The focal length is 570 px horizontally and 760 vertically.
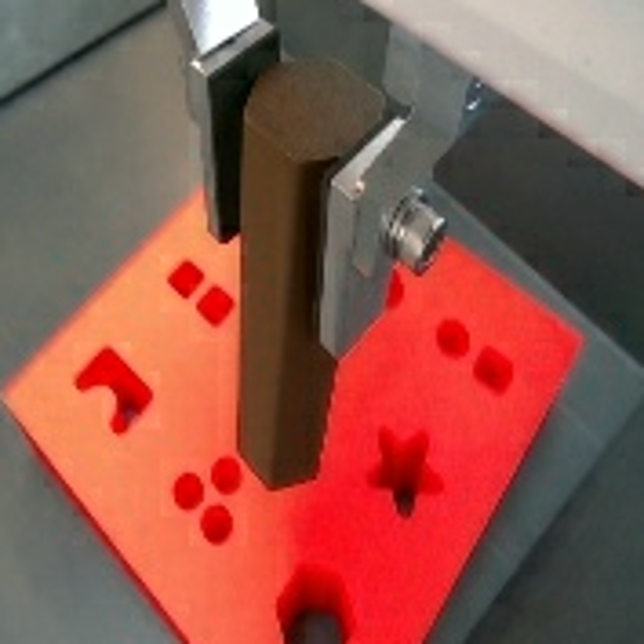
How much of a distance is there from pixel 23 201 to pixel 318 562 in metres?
0.333

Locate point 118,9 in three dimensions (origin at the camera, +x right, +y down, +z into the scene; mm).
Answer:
(-196, -227, 543)

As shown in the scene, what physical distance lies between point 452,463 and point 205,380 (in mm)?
133

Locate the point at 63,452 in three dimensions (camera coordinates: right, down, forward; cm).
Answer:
(-13.4, 5.1, 28.1)

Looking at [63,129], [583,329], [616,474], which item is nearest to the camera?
[616,474]

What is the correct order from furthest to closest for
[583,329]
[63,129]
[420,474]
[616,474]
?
[63,129] → [583,329] → [616,474] → [420,474]

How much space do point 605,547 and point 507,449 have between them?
0.059m

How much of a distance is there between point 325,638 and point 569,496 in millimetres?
156

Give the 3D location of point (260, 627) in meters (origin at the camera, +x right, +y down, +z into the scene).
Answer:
(-0.028, 0.103, 0.246)

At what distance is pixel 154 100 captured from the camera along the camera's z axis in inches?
19.59

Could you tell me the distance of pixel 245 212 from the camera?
0.454ft

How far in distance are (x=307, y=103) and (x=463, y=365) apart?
210 mm

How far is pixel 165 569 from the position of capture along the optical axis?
256mm

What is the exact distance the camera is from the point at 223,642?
242 millimetres

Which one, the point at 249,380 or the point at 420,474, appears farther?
the point at 420,474

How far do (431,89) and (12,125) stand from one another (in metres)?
0.483

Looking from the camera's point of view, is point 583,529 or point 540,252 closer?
point 583,529

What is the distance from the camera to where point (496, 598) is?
0.997ft

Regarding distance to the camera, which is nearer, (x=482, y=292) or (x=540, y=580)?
(x=540, y=580)

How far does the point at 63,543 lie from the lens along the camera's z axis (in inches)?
12.15

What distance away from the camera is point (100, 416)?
0.292 meters

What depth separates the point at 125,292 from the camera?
13.08 inches

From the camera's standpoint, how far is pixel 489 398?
0.307 metres
